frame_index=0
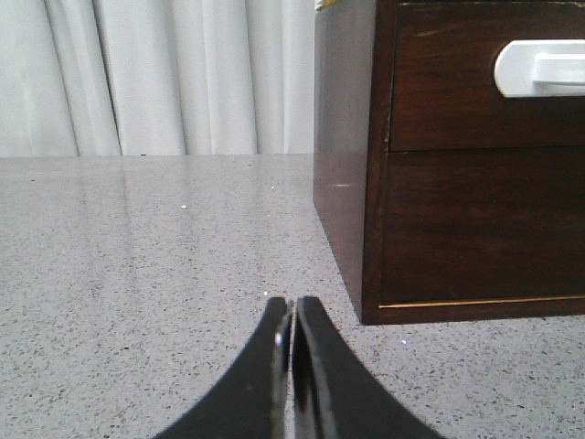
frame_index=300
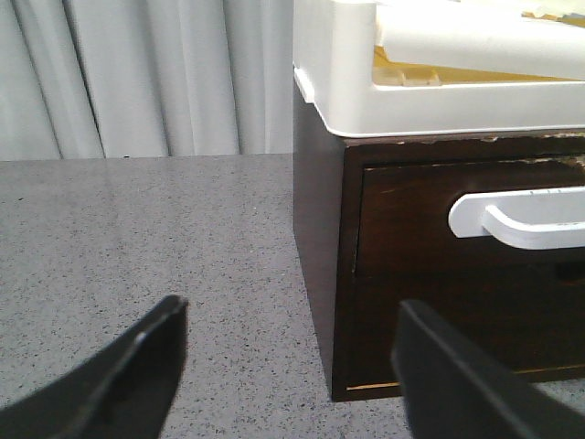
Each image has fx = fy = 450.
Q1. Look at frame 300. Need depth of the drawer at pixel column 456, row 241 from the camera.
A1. 11.4in

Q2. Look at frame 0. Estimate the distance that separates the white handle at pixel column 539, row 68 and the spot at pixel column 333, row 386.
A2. 9.2in

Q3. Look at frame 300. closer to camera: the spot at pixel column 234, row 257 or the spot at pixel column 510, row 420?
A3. the spot at pixel column 510, row 420

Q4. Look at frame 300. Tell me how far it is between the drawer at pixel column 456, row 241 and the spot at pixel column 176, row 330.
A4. 8.9in

